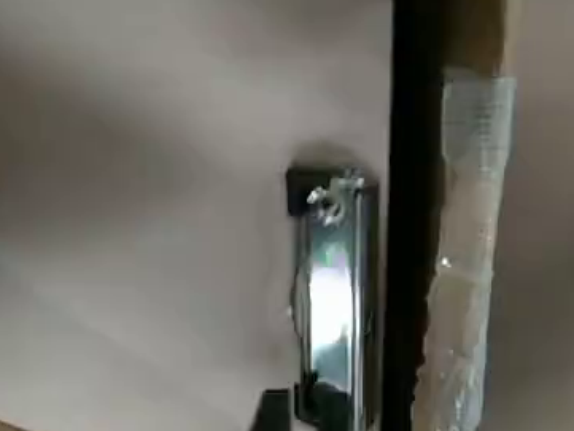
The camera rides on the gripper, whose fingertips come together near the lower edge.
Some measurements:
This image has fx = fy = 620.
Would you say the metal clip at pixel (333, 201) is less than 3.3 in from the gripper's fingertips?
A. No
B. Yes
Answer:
B
